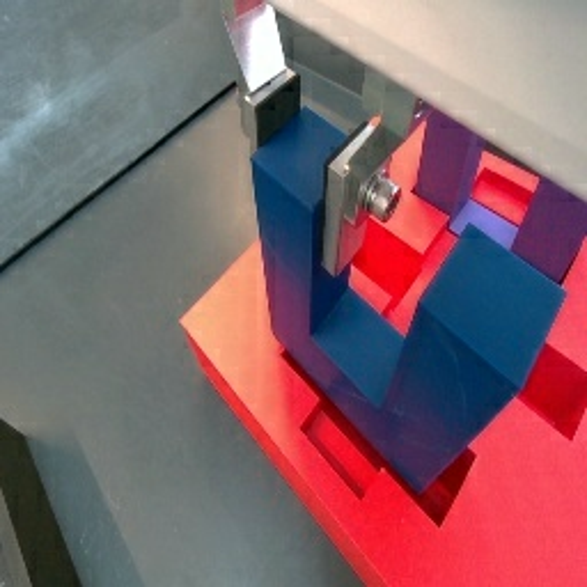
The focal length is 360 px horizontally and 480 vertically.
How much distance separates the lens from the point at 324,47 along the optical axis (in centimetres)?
44.0

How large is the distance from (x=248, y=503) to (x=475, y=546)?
0.130 m

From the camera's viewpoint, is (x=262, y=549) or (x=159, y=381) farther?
(x=159, y=381)

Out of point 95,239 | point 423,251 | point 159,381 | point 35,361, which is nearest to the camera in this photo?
point 423,251

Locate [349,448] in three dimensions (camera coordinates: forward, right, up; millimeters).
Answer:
(192, 34, -63)

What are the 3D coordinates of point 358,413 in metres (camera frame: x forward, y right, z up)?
(0.179, 0.036, -0.046)

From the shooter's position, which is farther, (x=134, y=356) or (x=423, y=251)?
(x=134, y=356)

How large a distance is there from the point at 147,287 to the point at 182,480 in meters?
0.138

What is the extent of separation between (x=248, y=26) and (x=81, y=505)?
0.244m

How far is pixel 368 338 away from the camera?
0.582 feet

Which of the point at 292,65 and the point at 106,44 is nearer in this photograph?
the point at 106,44

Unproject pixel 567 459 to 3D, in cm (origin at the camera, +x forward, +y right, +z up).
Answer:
(16.8, 13.3, -5.9)

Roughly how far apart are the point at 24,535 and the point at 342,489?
0.566 ft

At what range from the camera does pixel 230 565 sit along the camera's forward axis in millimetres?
212

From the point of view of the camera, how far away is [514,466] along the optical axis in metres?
0.169

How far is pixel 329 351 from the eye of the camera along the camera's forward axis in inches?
6.84

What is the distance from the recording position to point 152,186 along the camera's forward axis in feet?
1.255

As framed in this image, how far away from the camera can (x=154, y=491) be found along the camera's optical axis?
236mm

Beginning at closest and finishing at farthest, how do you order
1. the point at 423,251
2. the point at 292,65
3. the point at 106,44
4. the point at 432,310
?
1. the point at 432,310
2. the point at 423,251
3. the point at 106,44
4. the point at 292,65

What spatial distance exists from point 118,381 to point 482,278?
0.262m

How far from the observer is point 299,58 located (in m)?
0.466

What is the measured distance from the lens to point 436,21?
0.216 feet

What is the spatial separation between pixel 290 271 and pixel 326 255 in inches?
0.85
